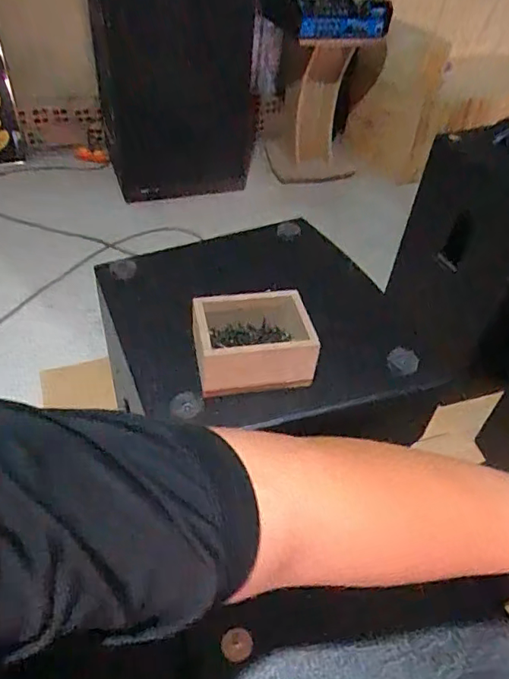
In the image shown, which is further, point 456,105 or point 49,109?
point 456,105

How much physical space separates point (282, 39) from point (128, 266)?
134.8 cm

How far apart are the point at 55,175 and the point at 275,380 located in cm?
158.7

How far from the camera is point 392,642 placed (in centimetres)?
44.5

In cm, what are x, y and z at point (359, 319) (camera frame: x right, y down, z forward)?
(20.3, -3.9, 99.5)

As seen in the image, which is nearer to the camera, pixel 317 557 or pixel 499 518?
pixel 317 557

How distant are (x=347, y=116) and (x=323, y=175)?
269 mm

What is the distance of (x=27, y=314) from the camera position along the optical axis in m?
1.624

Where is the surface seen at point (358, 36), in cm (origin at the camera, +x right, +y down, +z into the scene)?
(35.3, -102.5, 174.2)

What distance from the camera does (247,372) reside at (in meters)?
0.611

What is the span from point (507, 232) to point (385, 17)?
3.099 feet

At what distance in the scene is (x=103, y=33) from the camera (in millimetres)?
1625

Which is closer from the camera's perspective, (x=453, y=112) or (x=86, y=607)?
(x=86, y=607)

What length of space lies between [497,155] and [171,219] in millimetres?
1353

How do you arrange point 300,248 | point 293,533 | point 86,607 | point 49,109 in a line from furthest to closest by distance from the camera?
point 49,109 → point 300,248 → point 293,533 → point 86,607

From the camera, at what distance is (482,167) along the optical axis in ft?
4.053

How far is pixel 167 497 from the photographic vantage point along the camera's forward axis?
0.750 feet

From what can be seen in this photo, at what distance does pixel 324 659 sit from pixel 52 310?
55.69 inches

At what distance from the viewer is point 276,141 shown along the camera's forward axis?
6.803 ft

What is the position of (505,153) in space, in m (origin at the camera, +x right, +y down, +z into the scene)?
(0.589, -0.438, 1.211)

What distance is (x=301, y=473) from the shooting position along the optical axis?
278 mm

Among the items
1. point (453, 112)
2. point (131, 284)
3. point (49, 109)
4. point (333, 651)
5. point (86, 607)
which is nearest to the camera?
point (86, 607)

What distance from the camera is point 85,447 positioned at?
0.230m
